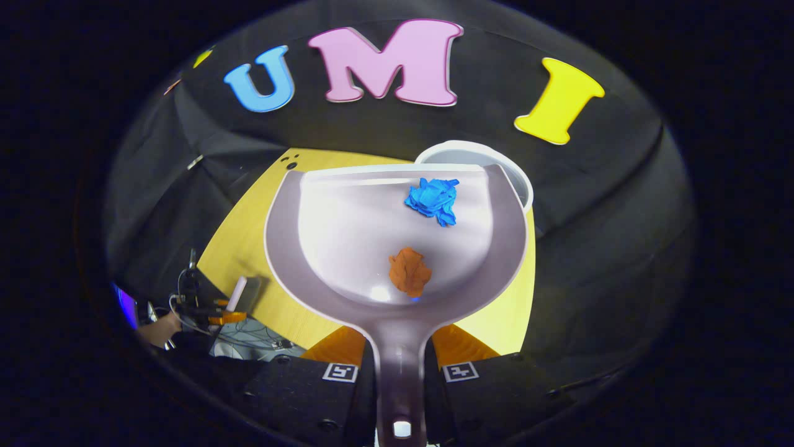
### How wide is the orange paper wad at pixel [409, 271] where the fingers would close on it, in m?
Probably around 0.036 meters.

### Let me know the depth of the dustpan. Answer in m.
Estimated at 0.155 meters.

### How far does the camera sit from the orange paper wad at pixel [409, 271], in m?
It's roughly 0.147 meters from the lens.

